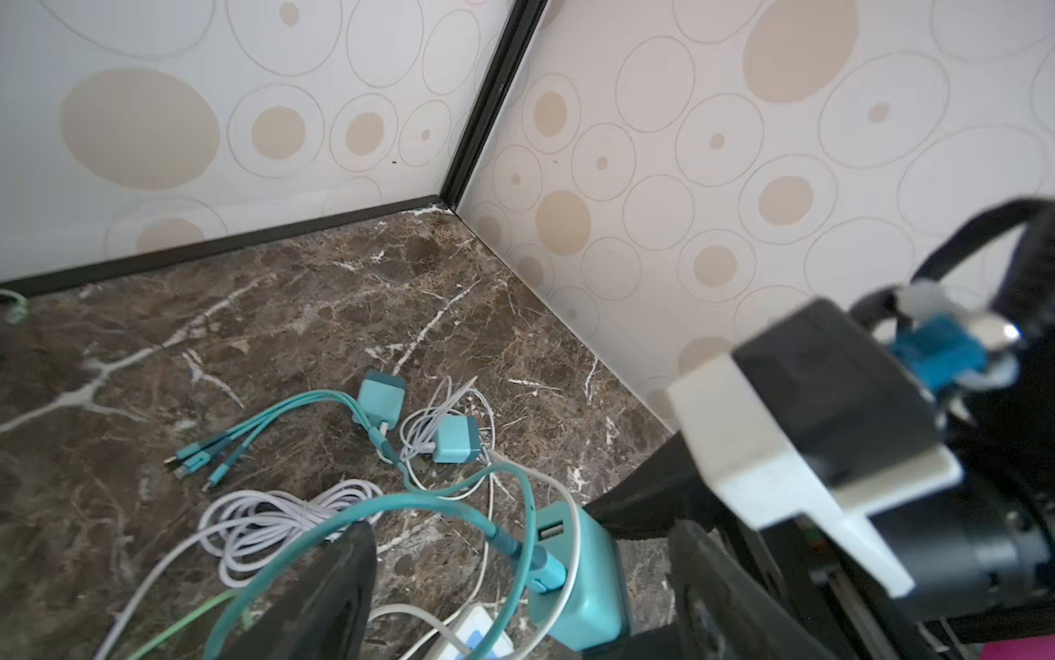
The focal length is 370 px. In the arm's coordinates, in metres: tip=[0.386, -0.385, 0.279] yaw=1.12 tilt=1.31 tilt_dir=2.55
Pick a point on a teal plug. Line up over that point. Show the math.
Teal plug: at (595, 617)
Where the gripper would land: below the picture
Error right in the picture ≈ 0.049 m
Error up in the picture ≈ -0.005 m (as if seen from straight overhead; perspective puts the point's pixel above the landing spot)
Picture right, in the arm's axes = (cos(yaw), sin(yaw)) = (cos(1.12), sin(1.12)) = (0.436, 0.900)
Picture up, in the arm's axes = (-sin(yaw), cos(yaw)) = (-0.900, 0.436)
Move = error right × picture right + error up × picture up = 0.049 × (0.436, 0.900) + (-0.005) × (-0.900, 0.436) = (0.026, 0.042) m
New position = tip + move = (0.386, -0.385) + (0.026, 0.042) = (0.412, -0.343) m
Length of the move = √(0.026² + 0.042²) = 0.049 m
Lined up to begin with (within 0.02 m)? 0.049 ≥ 0.02, so no
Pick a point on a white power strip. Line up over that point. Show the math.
White power strip: at (470, 626)
Where the gripper would land: below the picture
Error right in the picture ≈ 0.079 m
Error up in the picture ≈ 0.023 m
Picture right, in the arm's axes = (cos(yaw), sin(yaw)) = (cos(1.12), sin(1.12)) = (0.436, 0.900)
Picture up, in the arm's axes = (-sin(yaw), cos(yaw)) = (-0.900, 0.436)
Move = error right × picture right + error up × picture up = 0.079 × (0.436, 0.900) + 0.023 × (-0.900, 0.436) = (0.014, 0.081) m
New position = tip + move = (0.386, -0.385) + (0.014, 0.081) = (0.400, -0.304) m
Length of the move = √(0.014² + 0.081²) = 0.082 m
Lined up to begin with (within 0.02 m)? 0.082 ≥ 0.02, so no
